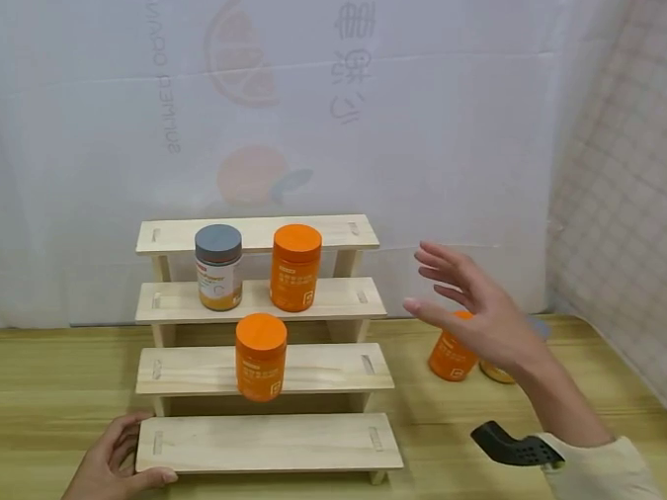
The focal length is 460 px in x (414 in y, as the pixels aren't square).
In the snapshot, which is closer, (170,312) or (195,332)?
(170,312)

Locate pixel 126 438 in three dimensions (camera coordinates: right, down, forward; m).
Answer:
(-0.248, 0.257, 0.533)

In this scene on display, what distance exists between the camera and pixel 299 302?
0.543 meters

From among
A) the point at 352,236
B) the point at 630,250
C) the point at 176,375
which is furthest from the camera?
the point at 630,250

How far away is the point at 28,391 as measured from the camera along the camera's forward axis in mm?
585

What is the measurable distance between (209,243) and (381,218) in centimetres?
28.8

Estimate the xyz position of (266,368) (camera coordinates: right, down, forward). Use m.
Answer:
(-0.068, 0.134, 0.477)

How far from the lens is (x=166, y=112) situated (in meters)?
0.507

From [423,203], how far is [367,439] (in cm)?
34.2

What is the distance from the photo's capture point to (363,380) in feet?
1.876

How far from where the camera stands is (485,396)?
0.712 meters

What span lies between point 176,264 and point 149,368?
176 mm

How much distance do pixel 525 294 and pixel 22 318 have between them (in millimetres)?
797

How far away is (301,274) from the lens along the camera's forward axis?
519 mm

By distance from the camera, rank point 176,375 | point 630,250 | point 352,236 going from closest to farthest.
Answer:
point 176,375 < point 352,236 < point 630,250

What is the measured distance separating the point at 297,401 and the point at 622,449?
325mm

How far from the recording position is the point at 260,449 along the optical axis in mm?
539

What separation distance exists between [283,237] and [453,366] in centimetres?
34.6

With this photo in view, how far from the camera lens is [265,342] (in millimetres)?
467

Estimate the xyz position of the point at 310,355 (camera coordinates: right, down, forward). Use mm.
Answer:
(-30, 143, 588)

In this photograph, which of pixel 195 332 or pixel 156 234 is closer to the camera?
pixel 156 234

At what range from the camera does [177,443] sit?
20.63 inches

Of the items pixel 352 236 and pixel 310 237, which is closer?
pixel 310 237
